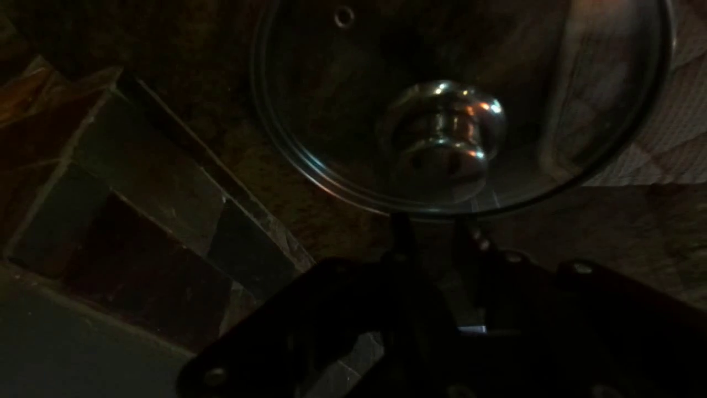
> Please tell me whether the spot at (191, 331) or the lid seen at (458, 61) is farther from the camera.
the spot at (191, 331)
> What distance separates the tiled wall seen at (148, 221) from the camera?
roughly 21.4 cm
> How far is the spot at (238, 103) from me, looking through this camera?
roughly 23.1 cm
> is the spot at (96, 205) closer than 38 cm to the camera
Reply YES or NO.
YES
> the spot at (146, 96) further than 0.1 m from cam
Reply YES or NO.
YES
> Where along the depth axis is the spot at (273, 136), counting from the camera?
roughly 23.9 cm
